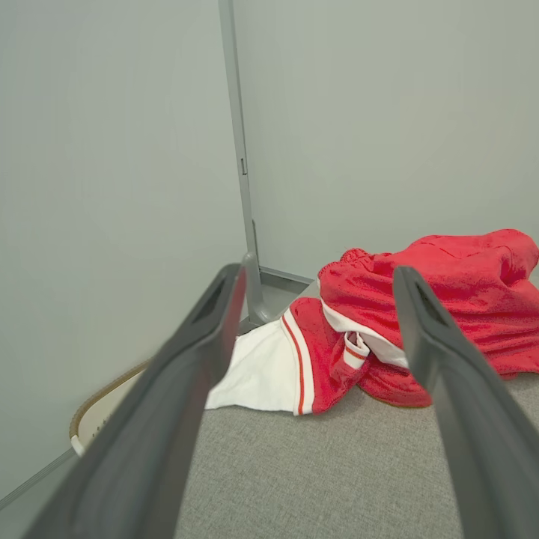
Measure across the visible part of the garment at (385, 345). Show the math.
Actual span ≈ 14.6 cm
Opposite edges: (370, 254), (396, 405)
Span in pixels = √((396 - 370)² + (405 - 254)²) = 153 px
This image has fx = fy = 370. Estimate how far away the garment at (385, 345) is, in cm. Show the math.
Distance from the camera = focal length · actual span / span in pixels = 370 · 14.6 / 153 = 35.3 cm
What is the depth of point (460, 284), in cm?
30.9
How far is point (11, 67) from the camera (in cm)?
40.5
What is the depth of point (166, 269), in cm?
67.5
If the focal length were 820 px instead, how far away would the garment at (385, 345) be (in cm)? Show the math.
Distance from the camera = focal length · actual span / span in pixels = 820 · 14.6 / 153 = 78.2 cm
